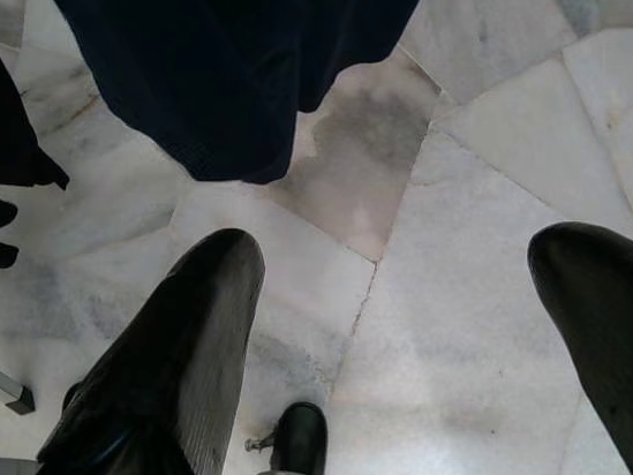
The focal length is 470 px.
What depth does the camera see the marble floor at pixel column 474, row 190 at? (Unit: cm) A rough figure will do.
Its depth is about 69 centimetres.
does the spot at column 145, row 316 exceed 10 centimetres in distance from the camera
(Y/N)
N.
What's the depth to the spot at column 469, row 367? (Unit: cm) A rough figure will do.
64 centimetres.
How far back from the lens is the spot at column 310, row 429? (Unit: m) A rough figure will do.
I'd say 0.60 metres.
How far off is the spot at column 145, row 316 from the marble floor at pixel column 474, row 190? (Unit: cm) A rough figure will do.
I get 68 centimetres.
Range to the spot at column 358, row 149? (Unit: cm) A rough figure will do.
Its depth is about 70 centimetres.
